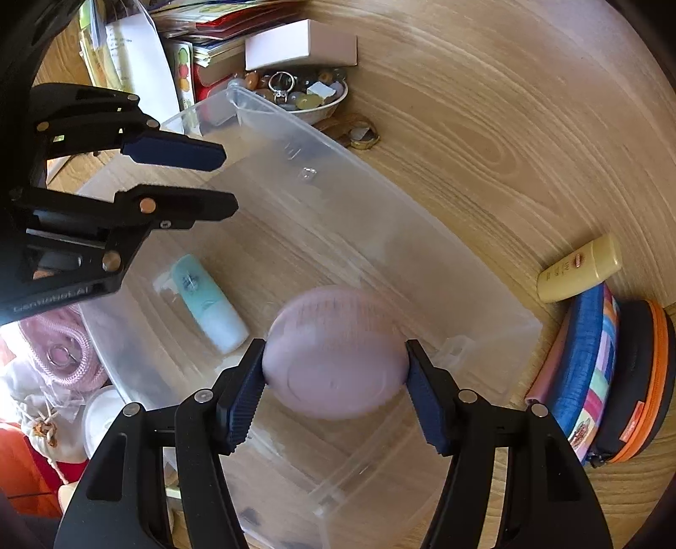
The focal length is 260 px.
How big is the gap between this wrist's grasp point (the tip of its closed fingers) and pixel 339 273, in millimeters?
68

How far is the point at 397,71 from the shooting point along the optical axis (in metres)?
0.170

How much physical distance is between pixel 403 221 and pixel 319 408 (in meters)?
0.100

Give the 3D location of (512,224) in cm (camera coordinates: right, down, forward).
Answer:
(18.4, -5.7, 21.9)

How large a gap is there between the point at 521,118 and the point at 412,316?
185mm

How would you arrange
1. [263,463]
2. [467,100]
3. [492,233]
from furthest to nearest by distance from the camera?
[492,233] → [467,100] → [263,463]

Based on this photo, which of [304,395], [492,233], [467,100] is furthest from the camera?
[492,233]

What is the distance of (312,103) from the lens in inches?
6.77

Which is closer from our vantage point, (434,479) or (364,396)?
(364,396)

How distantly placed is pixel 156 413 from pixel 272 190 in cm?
18.1

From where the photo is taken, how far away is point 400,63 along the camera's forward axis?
162mm

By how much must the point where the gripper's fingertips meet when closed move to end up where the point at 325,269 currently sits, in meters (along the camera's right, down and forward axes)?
(-0.007, -0.045, 0.054)

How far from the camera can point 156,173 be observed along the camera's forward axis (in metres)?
0.195

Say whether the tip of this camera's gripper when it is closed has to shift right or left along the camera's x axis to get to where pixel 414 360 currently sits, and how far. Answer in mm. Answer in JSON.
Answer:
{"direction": "right", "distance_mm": 31}

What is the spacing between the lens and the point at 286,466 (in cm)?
13.3

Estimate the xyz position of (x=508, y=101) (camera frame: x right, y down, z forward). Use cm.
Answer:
(13.8, -14.1, 13.4)

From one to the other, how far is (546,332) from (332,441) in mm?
226

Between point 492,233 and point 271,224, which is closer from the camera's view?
point 271,224

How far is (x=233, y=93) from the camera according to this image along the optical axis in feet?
0.479

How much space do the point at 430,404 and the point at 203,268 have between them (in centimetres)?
15.2

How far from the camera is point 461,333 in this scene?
0.161 meters

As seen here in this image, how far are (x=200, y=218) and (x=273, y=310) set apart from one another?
81mm

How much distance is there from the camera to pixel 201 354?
15.0 cm

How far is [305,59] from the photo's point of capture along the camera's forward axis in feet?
0.470

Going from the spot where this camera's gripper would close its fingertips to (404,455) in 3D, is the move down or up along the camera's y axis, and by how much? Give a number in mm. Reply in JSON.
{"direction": "down", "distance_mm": 83}

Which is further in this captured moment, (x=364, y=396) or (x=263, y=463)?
(x=263, y=463)

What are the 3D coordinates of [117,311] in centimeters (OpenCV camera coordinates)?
(-16.5, 2.3, 14.8)
